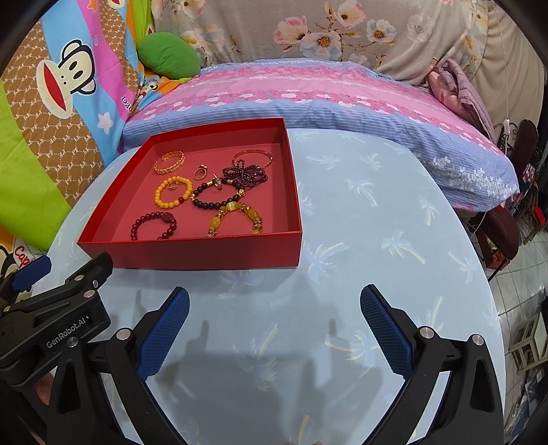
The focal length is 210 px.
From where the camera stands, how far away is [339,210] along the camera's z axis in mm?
235

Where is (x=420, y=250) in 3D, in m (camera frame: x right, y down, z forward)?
(0.161, 0.022, 0.195)

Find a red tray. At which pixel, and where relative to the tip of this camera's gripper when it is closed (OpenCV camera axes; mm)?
(192, 253), offset (-70, -17, 39)

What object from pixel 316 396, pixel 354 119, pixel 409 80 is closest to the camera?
pixel 316 396

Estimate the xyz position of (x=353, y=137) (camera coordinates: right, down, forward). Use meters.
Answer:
(0.151, -0.177, 0.358)

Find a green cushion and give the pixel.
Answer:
(168, 56)

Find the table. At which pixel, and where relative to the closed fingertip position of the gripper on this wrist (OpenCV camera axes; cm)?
[377, 212], offset (12.0, -5.7, 10.2)

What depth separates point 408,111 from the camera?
435mm

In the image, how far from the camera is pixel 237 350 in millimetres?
147

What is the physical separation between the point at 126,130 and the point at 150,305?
1.628ft

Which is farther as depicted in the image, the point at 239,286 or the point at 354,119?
the point at 354,119

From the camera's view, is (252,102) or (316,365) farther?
(252,102)

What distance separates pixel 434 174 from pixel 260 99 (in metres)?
0.46

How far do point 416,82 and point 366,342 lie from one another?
50.44 inches

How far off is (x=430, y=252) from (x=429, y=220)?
54 millimetres

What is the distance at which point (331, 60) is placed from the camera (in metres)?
0.84

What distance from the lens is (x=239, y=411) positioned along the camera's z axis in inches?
4.51

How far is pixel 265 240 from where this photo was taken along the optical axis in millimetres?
156

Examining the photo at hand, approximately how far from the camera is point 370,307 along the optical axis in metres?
0.09

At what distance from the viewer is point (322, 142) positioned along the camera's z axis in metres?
0.34
